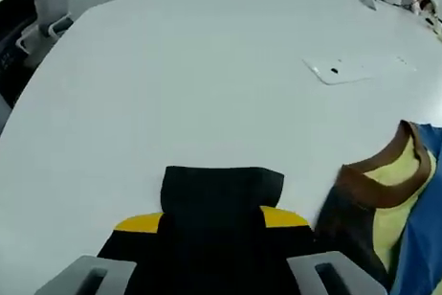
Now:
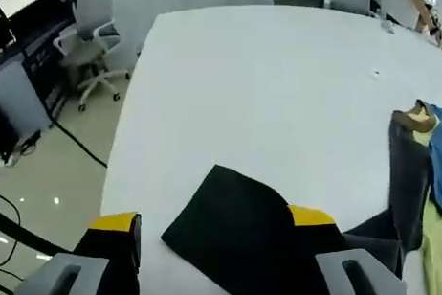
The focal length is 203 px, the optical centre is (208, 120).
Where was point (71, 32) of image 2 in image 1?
[32, 30]
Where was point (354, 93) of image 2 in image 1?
[262, 122]
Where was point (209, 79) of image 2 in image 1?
[58, 111]
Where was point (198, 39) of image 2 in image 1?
[89, 44]
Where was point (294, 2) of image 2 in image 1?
out of view
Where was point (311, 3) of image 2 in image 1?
out of view
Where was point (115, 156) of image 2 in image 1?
out of view
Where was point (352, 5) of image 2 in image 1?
out of view
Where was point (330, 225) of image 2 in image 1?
on the gripper
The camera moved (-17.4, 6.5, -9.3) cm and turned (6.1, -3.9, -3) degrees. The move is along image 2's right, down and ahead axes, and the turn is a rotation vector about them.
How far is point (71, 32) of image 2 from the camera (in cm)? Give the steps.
In image 1: (32, 30)
Lens distortion: too large to triangulate
Depth by eye ≈ 143.0 cm
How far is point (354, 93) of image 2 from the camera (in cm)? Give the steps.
In image 1: (262, 122)
Lens distortion: too large to triangulate
Depth by eye ≈ 25.9 cm
